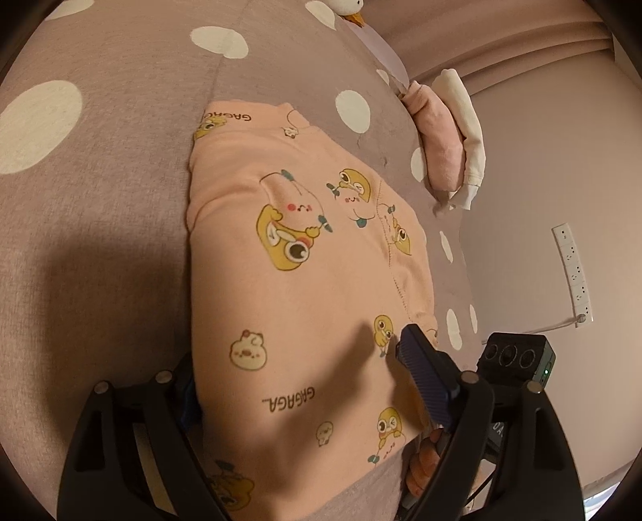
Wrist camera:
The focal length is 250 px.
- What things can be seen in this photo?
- There are peach and cream clothes, a dotted bedspread, part of a white toy with an orange beak, a white power strip, black gripper parts and a person's hand.
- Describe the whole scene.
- A garment with cartoon prints lies spread out on a bed with a dotted cover, and a couple of folded or rolled pieces of clothing sit near the far side. Black grippers reach in from the bottom of the view, with a hand visible by the right one. A plain wall with a power strip is on the right.
- 70 mm: is the point at x=352, y=311 farther than that from the camera?
- yes
- Which is nearer in depth, the point at x=390, y=168 or the point at x=362, y=196? Answer in a sentence.
- Between the point at x=390, y=168 and the point at x=362, y=196, the one closer to the camera is the point at x=362, y=196.
- What's the range from the camera to the folded peach garment near x=304, y=261? Answer in a sentence.
- The distance between the lens and the folded peach garment near x=304, y=261 is 115 mm.
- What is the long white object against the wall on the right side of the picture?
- A power strip
